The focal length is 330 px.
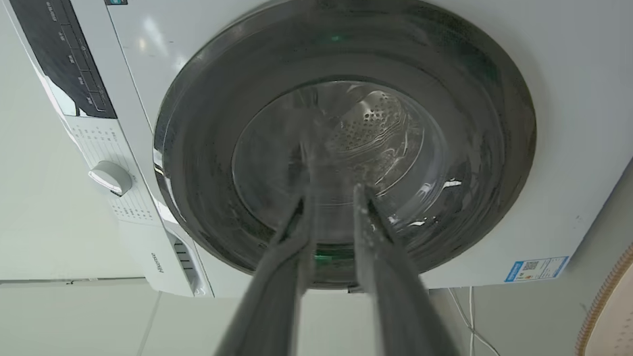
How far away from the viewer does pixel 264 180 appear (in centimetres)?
49.3

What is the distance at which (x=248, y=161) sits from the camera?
0.454 m

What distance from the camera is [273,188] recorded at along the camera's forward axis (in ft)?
1.655

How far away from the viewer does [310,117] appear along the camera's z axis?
17.71 inches

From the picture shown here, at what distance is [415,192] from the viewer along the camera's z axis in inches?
19.94
